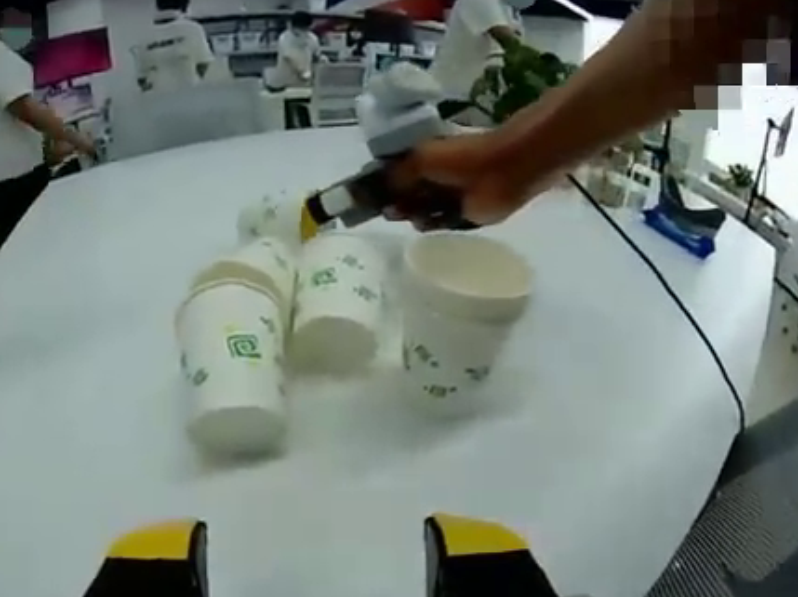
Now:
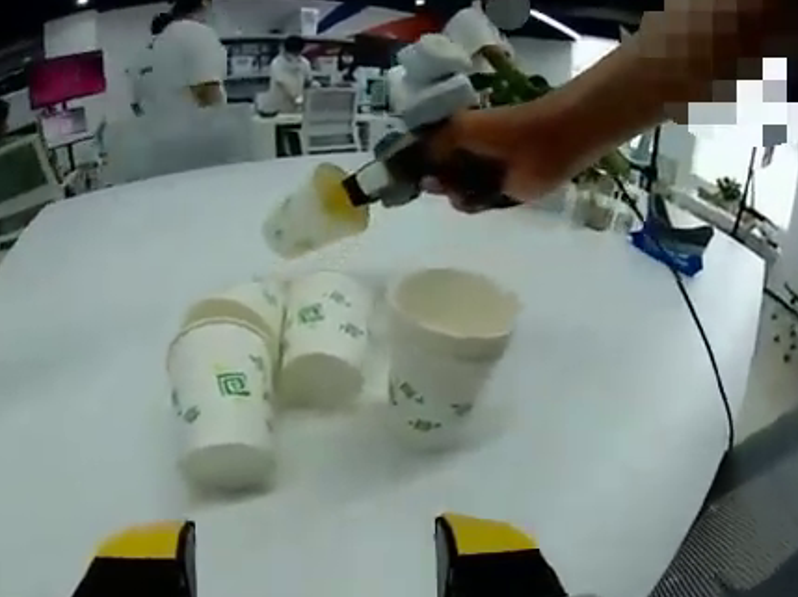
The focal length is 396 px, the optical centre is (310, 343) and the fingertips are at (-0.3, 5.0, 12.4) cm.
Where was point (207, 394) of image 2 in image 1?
[216, 357]
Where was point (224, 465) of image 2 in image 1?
[234, 430]
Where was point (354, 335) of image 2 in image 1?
[367, 298]
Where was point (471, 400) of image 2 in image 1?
[489, 364]
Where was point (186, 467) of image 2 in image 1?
[196, 432]
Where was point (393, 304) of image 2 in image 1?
[409, 264]
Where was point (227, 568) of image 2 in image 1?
[238, 535]
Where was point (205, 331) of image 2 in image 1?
[215, 294]
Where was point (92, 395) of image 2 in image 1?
[99, 363]
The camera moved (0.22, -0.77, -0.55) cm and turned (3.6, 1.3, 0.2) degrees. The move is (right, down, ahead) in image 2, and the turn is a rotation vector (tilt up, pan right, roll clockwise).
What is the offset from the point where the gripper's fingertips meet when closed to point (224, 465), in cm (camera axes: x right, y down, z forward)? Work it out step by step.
Match in image 1: (234, 430)
Lens distortion: small
With the camera's turn undone = (234, 430) rotated by (-3.6, -1.3, -0.2) degrees = (224, 457)
Shift in y = 457 - 465 = -8 px, too small to triangulate
Depth ≈ 20.1 cm
Right of the camera ≈ -4.6 cm
Down from the camera ≈ 6.5 cm
Offset = (right, down, depth) - fingertips = (-4.6, 6.5, 20.1) - (-0.3, 5.0, 12.4) = (-4.3, 1.5, 7.7) cm
Between the fingers? no
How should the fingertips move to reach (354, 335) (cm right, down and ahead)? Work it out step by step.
Match in image 1: (367, 298)
Lens distortion: small
With the camera's turn undone = (367, 298) rotated by (-3.6, -1.3, -0.2) degrees = (357, 323)
Shift in y = 323 - 335 = -12 px
Pixels from centre = 323 - 343 = -20 px
Depth = (focal length · move down - pixels from centre · move ahead) / shift = (396 · (-0.77) - (-20) · (-0.55)) / (-12) = (-304.92 - 11) / (-12) = -315.92 / (-12) = 26.3 cm
Right of the camera = (x - centre x) · depth / focal length = (354 - 310) · 26.3 / 396 = 2.9 cm
Down from the camera = (y - centre y) · depth / focal length = (335 - 343) · 26.3 / 396 = -0.5 cm
Offset = (right, down, depth) - fingertips = (2.9, -0.5, 26.3) - (-0.3, 5.0, 12.4) = (3.2, -5.5, 13.9) cm
Between the fingers? no
